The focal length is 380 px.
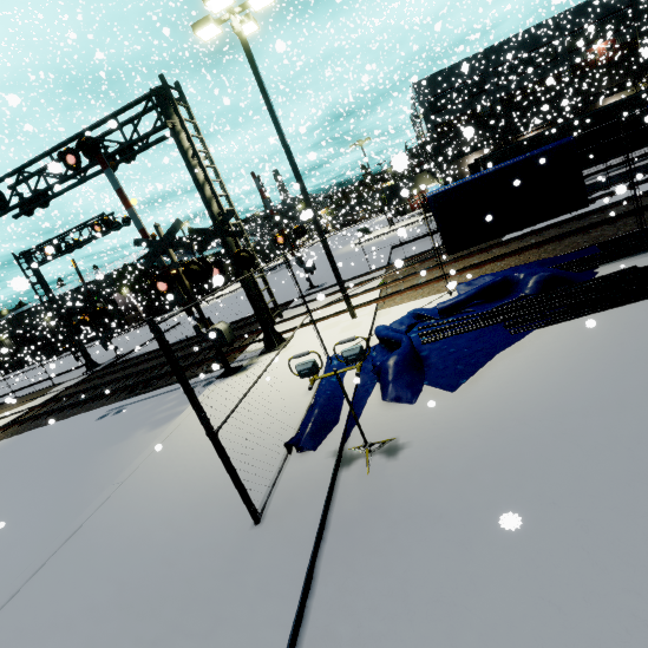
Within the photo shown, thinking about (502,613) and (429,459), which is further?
(429,459)

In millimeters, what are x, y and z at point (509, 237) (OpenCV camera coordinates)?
(7840, -3640, 15398)

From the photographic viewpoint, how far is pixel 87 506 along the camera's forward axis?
847 centimetres

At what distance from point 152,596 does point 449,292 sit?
9.84 meters

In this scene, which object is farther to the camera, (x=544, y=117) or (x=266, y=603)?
(x=544, y=117)

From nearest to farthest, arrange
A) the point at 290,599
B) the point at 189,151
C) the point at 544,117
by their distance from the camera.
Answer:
the point at 290,599 → the point at 189,151 → the point at 544,117

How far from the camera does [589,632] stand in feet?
9.23

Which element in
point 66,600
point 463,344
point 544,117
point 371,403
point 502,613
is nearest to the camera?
point 502,613

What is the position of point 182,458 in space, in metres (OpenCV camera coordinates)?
(-2.92, 2.79, 8.14)

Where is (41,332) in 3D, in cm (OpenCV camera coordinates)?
(-4186, 112, 5866)

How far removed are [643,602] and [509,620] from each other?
3.28ft

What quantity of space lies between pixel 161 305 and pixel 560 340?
181 feet

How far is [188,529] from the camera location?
5785 millimetres

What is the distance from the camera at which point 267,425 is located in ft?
26.1

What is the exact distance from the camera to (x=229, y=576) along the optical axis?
4.62m

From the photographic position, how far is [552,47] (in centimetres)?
4101

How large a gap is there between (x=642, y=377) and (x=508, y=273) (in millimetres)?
4848

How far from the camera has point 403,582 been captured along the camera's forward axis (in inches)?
149

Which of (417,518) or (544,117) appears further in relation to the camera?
(544,117)

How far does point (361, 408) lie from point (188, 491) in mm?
3361

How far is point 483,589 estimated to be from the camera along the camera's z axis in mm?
3404

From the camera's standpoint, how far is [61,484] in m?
10.3

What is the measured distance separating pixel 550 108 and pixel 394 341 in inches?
1973
